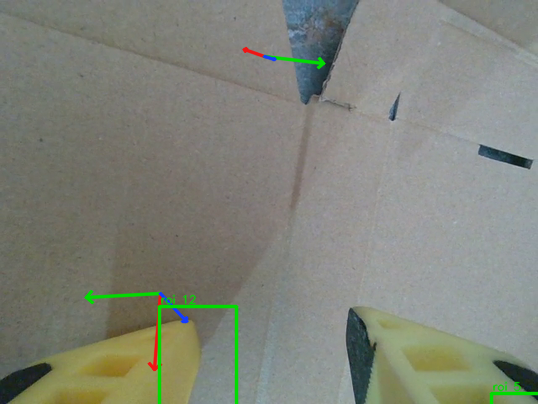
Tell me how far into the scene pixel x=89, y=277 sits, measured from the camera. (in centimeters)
approximately 8.0 cm

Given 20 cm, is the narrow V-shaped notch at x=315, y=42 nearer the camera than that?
yes

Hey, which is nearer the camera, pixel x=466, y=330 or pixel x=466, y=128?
pixel x=466, y=128

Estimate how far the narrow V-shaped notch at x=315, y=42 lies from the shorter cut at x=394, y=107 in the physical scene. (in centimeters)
approximately 4.0 cm

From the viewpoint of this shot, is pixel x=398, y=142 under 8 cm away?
no

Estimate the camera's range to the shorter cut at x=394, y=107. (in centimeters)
approximately 12.0 cm

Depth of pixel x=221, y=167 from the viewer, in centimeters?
approximately 9.2 cm

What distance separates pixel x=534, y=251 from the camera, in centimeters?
approximately 18.7 cm

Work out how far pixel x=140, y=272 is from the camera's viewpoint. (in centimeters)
approximately 8.5 cm

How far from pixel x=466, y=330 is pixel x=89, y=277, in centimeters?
approximately 17.4 cm

